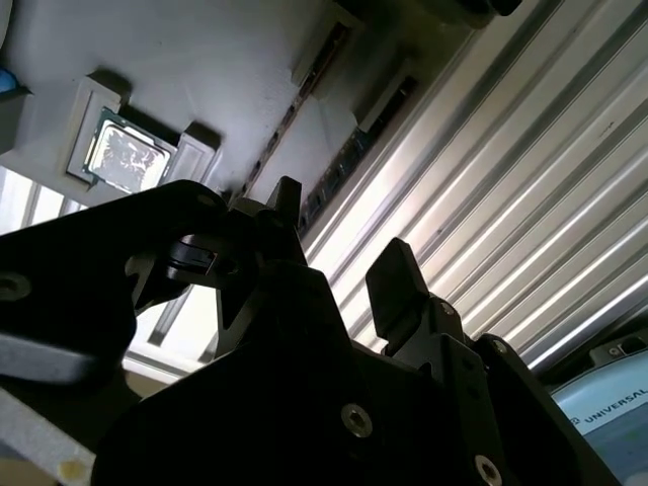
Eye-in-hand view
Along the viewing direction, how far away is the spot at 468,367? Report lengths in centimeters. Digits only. 9.0
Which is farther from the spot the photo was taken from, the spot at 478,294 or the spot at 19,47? spot at 478,294
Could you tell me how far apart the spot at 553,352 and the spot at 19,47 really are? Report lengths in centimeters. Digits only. 37.6
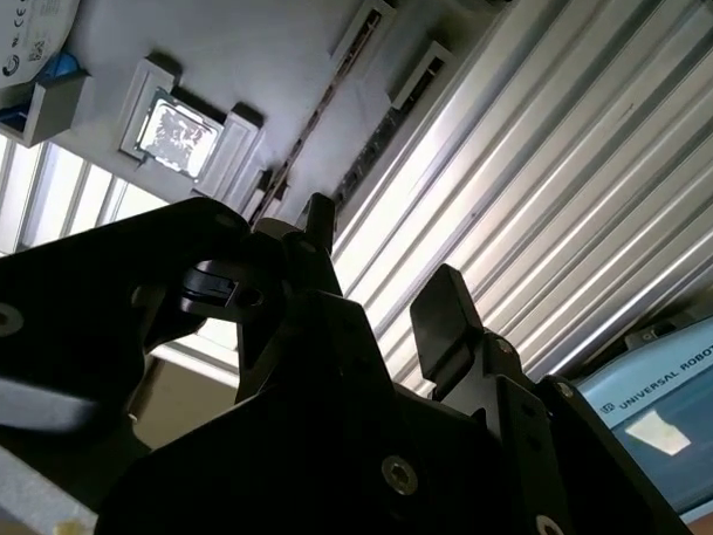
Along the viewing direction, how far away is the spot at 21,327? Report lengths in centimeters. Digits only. 6.4
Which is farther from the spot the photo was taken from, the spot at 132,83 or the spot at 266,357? spot at 132,83
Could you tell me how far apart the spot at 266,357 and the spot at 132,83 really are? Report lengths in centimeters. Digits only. 20.0
